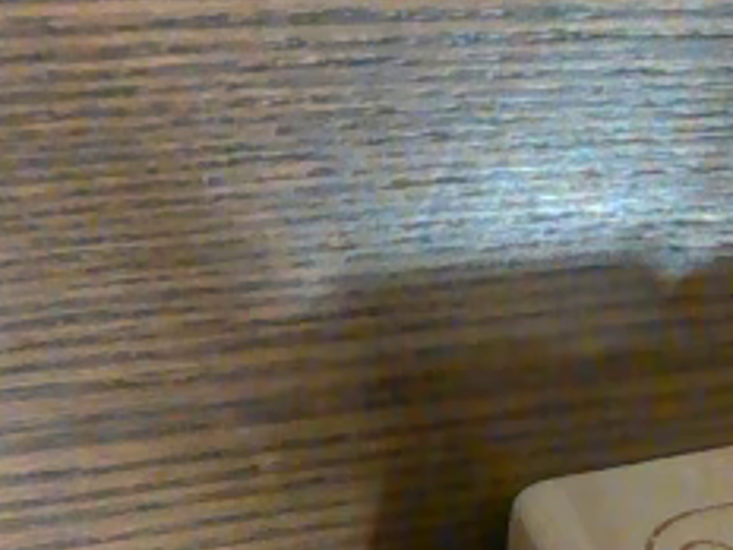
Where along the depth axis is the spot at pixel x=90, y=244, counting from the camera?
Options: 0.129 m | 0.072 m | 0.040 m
0.072 m
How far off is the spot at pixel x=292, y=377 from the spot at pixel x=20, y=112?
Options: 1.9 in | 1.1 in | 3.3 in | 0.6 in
1.1 in
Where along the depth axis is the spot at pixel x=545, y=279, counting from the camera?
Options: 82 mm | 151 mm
82 mm
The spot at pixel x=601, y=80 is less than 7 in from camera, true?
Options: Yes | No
Yes
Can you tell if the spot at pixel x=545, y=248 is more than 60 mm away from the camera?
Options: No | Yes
Yes
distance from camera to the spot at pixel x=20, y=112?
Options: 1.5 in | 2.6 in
2.6 in
